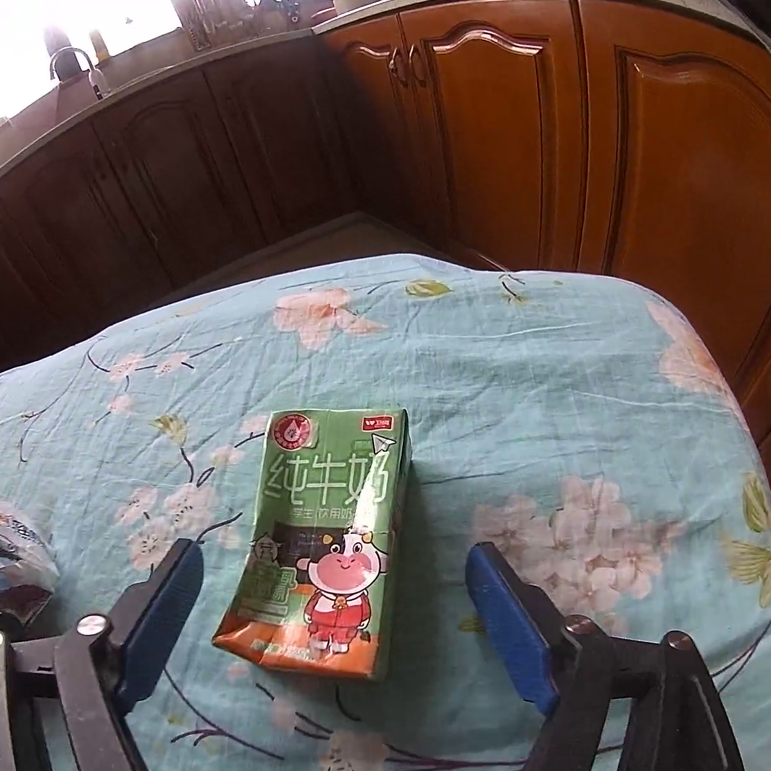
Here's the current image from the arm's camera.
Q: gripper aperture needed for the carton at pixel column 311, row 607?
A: 1.5 in.
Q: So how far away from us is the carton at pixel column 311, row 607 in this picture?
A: 3.6 in.
